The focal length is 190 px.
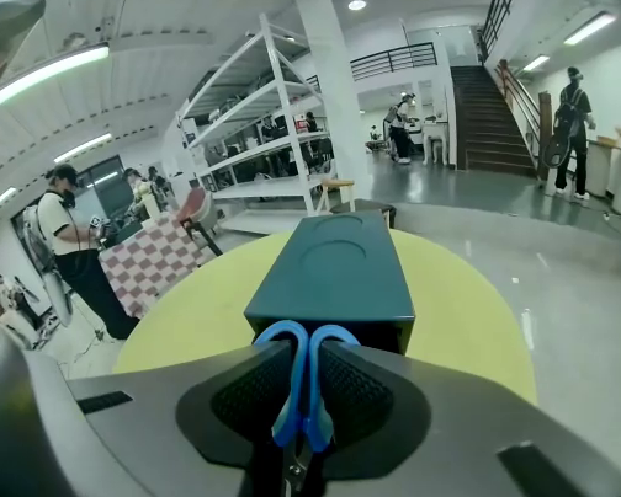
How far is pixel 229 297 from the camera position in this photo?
0.985 ft

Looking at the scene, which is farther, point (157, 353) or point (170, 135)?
point (170, 135)

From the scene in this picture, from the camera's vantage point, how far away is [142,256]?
97.2cm

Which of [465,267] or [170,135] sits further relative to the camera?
[170,135]

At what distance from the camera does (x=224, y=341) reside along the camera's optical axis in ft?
0.74

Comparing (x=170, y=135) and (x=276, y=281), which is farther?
(x=170, y=135)

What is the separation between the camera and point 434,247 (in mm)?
283

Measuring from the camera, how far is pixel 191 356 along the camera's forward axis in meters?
0.21

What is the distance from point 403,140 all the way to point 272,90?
2815mm

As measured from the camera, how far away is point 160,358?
20.6cm

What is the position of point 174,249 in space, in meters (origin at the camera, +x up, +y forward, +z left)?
(-0.006, 1.132, 0.956)

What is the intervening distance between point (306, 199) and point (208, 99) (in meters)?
1.69

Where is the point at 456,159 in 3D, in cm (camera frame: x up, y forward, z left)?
(129.8, 213.4, -212.9)

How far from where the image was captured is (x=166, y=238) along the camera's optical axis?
107.8cm

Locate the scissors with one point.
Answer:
(303, 380)

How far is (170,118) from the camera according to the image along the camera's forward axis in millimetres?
2973

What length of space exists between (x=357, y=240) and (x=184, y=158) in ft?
18.22

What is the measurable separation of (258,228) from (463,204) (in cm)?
204.4
